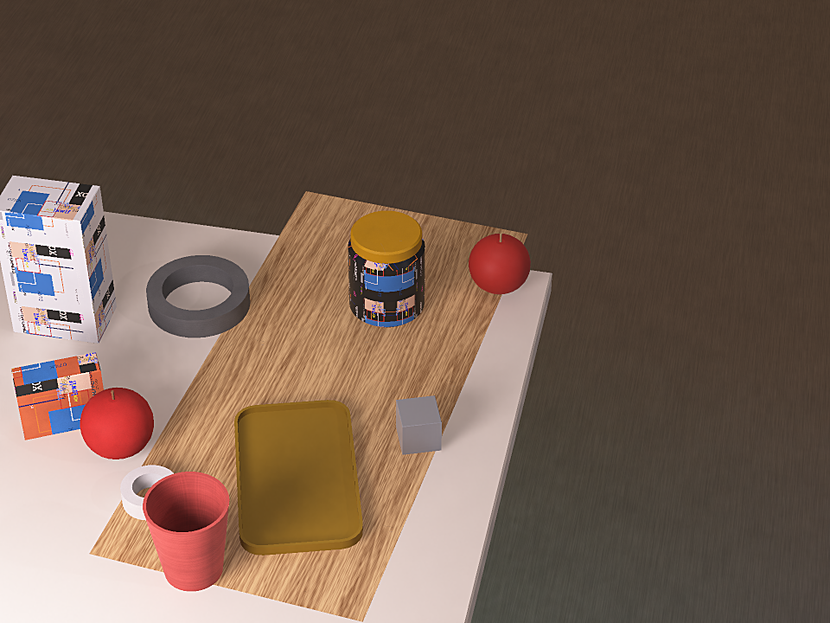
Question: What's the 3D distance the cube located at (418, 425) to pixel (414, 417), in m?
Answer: 0.01 metres

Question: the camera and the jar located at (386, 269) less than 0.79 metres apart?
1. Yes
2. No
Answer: 2.

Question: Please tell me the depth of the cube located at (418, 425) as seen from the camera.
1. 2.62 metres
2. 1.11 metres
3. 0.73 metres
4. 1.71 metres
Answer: 4.

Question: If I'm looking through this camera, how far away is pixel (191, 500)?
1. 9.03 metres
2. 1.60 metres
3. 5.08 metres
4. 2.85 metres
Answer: 2.

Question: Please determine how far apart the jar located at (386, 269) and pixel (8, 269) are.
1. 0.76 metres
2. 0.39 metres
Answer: 2.

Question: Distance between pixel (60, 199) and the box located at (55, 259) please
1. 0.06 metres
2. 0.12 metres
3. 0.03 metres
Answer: 1.

